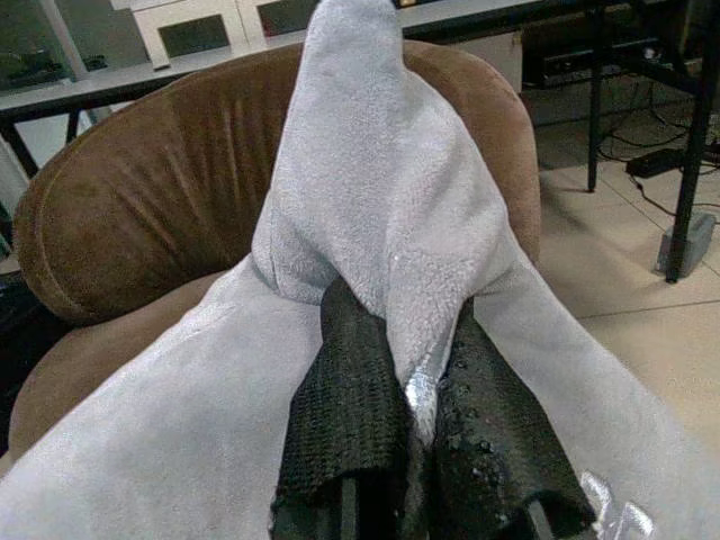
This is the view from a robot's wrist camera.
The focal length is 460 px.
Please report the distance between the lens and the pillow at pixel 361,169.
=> It's 3.8 in away.
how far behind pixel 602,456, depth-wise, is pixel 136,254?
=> Approximately 29.1 in.
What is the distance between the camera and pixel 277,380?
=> That's 4.1 in.
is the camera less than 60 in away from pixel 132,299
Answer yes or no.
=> yes
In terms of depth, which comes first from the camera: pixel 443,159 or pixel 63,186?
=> Pixel 443,159, by the look of it.
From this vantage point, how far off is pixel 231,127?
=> Close to 33.2 in.
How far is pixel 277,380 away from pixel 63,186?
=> Roughly 33.8 in in a straight line.
